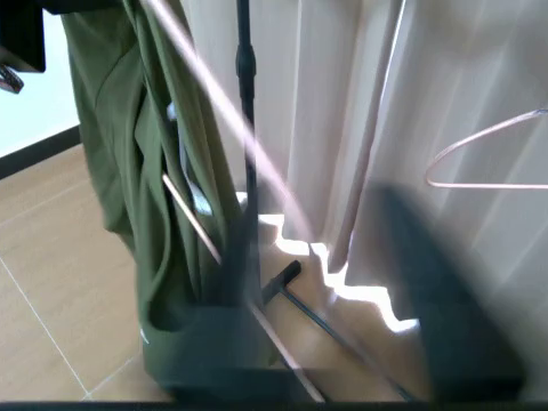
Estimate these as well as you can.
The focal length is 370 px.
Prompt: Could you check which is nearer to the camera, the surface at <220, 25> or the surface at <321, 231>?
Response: the surface at <220, 25>

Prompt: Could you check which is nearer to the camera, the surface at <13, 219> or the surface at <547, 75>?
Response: the surface at <547, 75>

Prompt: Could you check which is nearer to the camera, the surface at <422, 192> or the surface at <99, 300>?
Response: the surface at <422, 192>

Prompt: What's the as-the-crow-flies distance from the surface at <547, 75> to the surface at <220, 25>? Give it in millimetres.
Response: 685mm

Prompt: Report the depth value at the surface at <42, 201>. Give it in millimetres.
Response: 1517mm

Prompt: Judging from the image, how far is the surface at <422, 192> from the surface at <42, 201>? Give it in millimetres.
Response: 1442mm

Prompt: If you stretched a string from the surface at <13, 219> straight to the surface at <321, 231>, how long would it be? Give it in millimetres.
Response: 1194mm

